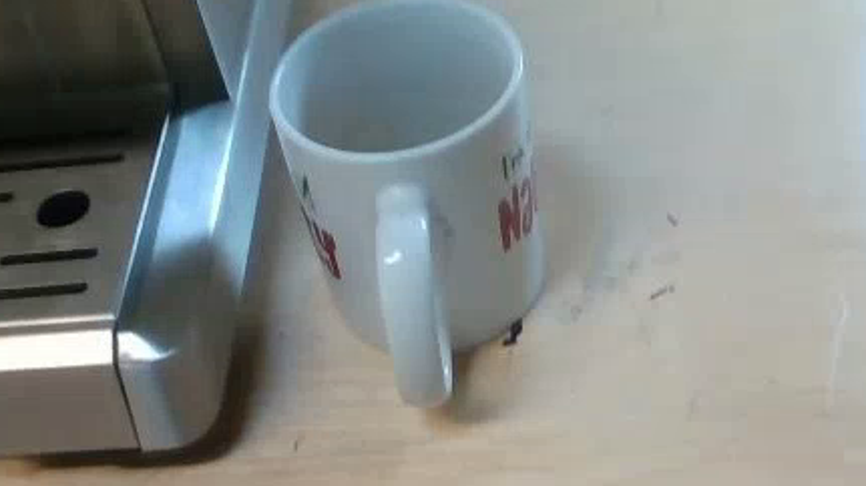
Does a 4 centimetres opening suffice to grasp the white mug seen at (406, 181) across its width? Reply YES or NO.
NO
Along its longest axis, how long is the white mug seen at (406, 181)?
approx. 12.1 centimetres
